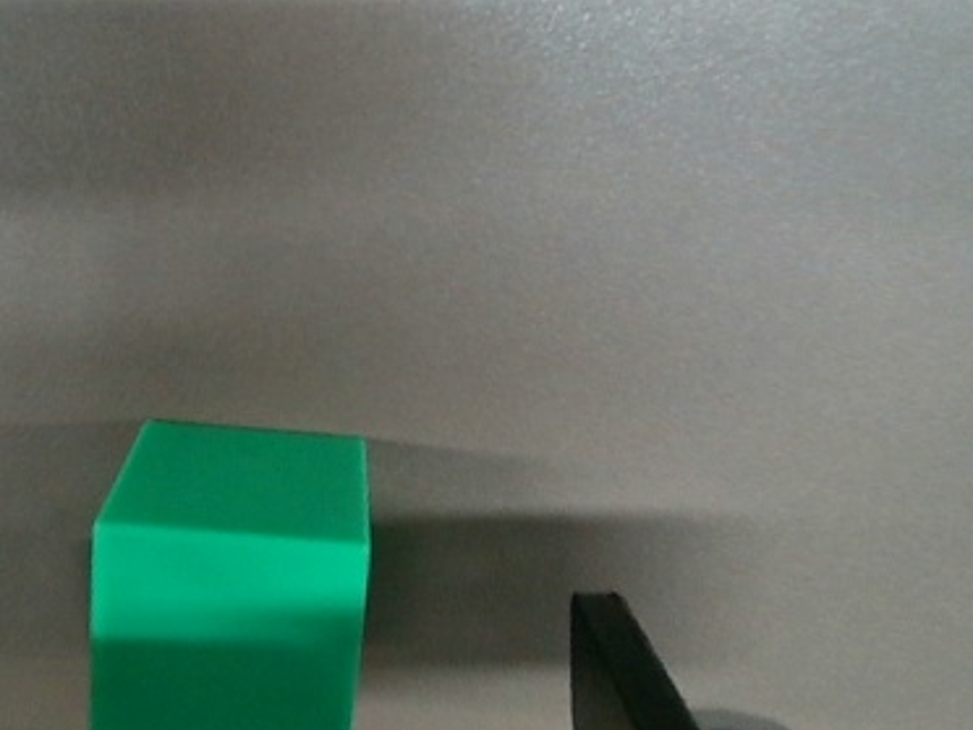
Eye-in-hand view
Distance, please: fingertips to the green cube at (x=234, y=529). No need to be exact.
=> About 4 cm straight-line.
